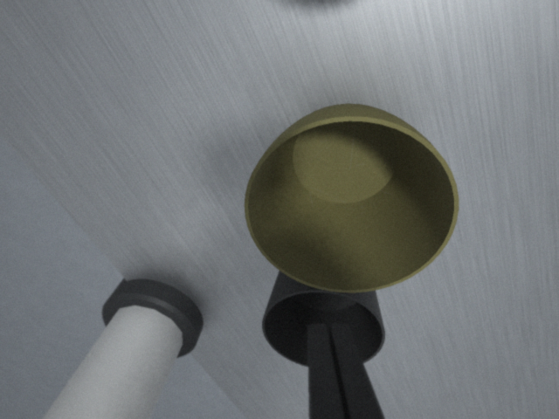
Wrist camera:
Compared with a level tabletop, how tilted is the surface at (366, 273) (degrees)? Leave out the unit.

84

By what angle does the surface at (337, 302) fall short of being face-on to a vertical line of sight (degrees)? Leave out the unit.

0

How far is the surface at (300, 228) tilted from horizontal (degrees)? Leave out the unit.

77

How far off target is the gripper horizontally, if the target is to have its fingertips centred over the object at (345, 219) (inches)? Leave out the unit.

0.6

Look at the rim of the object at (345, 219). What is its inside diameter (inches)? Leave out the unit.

3.5

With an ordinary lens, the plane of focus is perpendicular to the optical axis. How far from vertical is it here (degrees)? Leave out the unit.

56

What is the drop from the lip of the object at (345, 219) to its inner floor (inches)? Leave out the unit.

2.5

